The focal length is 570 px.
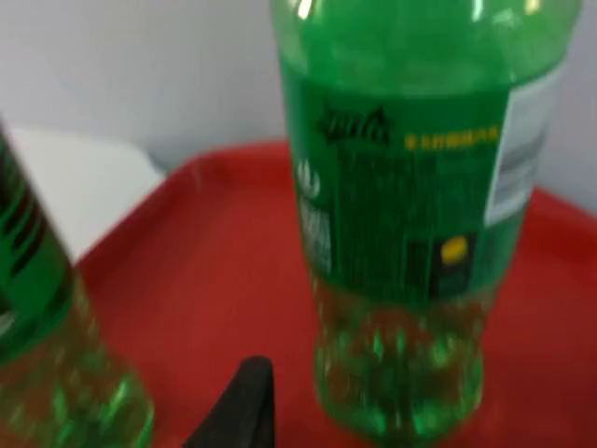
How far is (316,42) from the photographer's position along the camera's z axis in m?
0.11

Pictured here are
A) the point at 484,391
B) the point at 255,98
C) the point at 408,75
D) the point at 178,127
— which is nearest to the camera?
the point at 408,75

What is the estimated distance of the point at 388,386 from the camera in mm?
186

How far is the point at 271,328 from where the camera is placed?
10.21 inches

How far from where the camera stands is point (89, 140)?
39.6cm

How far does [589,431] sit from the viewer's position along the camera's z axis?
214 mm

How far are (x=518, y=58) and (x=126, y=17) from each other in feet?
0.89

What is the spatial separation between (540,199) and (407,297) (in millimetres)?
160

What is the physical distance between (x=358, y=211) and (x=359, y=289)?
0.03 meters

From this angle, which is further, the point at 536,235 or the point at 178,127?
the point at 178,127

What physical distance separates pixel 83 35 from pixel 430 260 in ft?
0.95

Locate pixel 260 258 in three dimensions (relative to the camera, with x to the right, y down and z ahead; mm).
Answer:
(-19, 9, 293)

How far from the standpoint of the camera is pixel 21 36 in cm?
35.9

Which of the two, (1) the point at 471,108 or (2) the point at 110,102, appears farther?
(2) the point at 110,102

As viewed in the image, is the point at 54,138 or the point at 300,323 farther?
the point at 54,138

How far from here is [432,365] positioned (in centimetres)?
17.6

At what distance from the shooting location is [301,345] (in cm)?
25.1

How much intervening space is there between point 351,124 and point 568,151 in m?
0.21

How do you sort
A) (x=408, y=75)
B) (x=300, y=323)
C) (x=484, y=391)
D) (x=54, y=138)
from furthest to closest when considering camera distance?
(x=54, y=138) > (x=300, y=323) > (x=484, y=391) > (x=408, y=75)

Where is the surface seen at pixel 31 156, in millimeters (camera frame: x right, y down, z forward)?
(-179, -57, 386)

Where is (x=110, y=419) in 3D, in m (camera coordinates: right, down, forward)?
(-0.063, 0.060, 0.192)

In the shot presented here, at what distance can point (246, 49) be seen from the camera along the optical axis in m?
0.31

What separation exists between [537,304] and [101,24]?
0.28 metres
